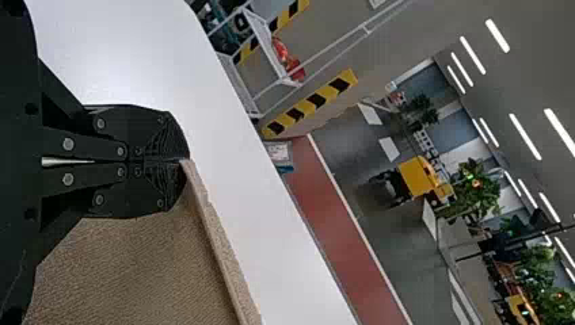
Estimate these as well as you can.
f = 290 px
Relative to the camera, point 422,287 is deeper than point 269,144 by 5.4ft.
Point 537,18 has a depth from the camera of 11.9ft.
By my estimate, point 556,130 is 16.4ft from the camera.
The distance from the camera to point 269,210 is 1.4ft.
The estimated depth of point 381,129 from the camera is 24.8ft.
